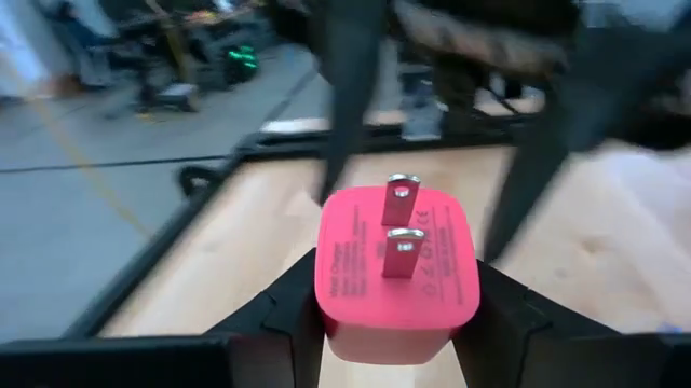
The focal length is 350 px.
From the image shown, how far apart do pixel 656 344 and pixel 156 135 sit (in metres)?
3.928

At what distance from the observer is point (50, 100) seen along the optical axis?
5.114 m

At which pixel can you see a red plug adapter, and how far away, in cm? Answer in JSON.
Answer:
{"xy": [396, 271], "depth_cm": 7.1}

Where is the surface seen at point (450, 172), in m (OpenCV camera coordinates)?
(0.138, -0.033, 0.471)

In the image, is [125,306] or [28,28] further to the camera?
[28,28]

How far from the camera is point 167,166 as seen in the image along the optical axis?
2743 mm

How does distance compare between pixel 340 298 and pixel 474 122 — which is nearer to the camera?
pixel 340 298

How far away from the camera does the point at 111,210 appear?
2.294m

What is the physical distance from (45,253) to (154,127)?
1.943 meters

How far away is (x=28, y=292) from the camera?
5.678 feet

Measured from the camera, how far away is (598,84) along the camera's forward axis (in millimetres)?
102

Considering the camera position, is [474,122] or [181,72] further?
[181,72]

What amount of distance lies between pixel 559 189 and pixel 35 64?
6.338 metres

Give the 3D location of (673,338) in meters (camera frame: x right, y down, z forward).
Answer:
(0.033, 0.014, 0.035)

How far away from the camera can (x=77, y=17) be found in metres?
3.680

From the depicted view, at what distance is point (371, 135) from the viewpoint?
575mm

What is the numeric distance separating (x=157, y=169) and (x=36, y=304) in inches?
51.59

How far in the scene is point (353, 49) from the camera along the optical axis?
11.5cm
